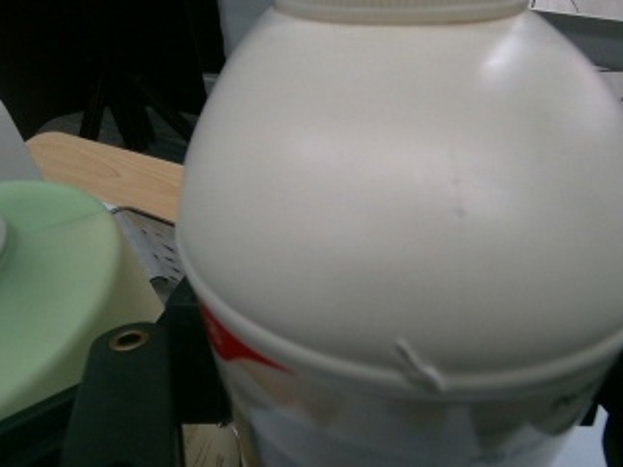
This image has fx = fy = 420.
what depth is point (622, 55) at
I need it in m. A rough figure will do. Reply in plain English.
The distance between the lens and point (622, 55) is 1.3 m.

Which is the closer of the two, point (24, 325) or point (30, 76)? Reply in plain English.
Between point (24, 325) and point (30, 76), the one closer to the camera is point (24, 325).

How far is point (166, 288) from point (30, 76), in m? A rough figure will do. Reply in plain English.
Going straight from point (166, 288) to point (30, 76) covers 1.3 m.

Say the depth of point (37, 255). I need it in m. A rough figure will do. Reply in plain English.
Seen from the camera, point (37, 255) lies at a depth of 0.1 m.

